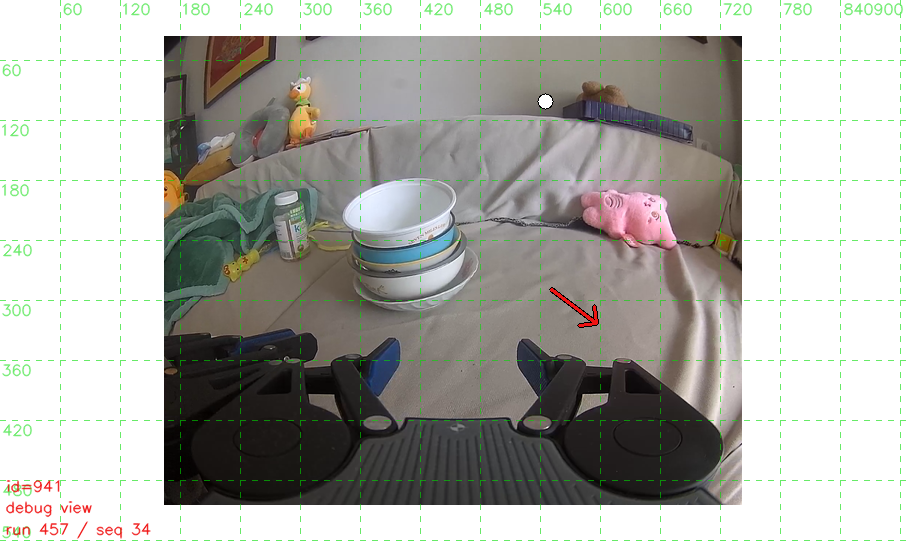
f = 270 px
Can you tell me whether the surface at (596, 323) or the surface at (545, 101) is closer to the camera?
The surface at (596, 323)
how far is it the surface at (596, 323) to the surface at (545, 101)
About 76.5 centimetres
